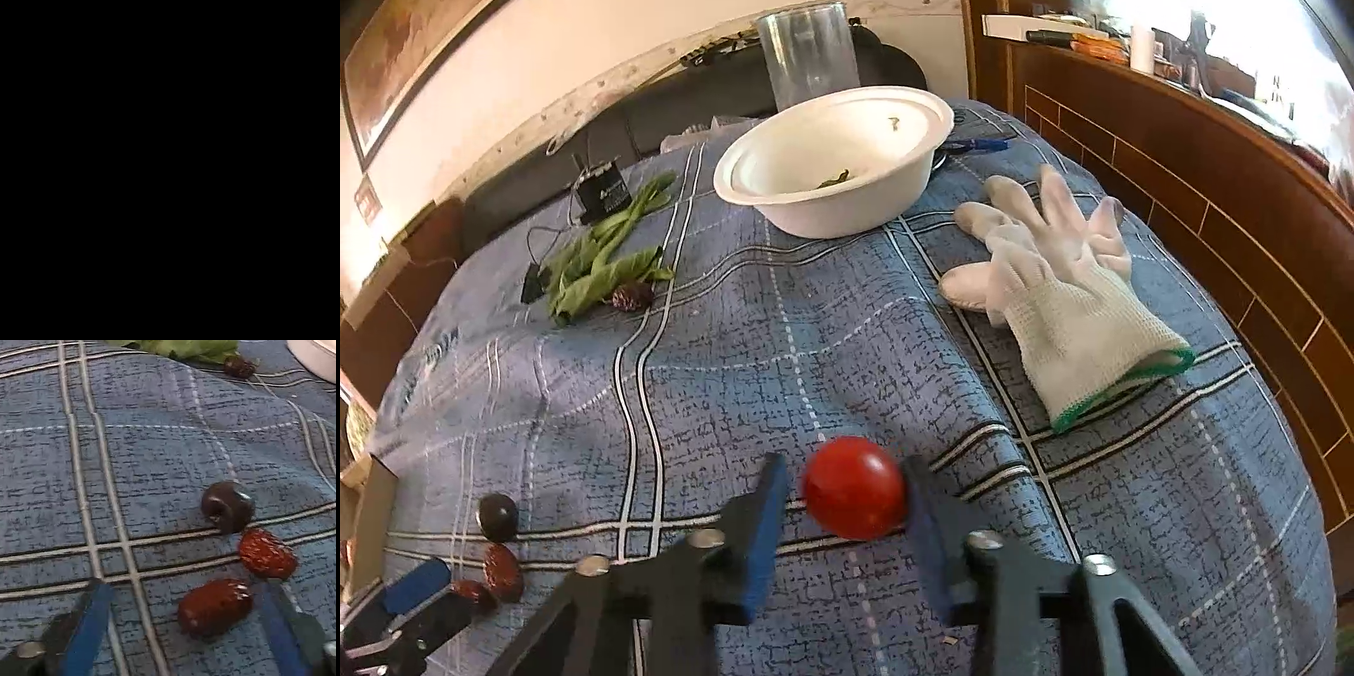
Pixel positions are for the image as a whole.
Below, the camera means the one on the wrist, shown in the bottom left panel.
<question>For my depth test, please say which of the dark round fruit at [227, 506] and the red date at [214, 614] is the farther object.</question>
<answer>the dark round fruit</answer>
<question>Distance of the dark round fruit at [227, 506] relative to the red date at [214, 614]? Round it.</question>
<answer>about 5 centimetres</answer>
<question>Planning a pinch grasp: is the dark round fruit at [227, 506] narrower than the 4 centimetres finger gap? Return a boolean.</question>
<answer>true</answer>
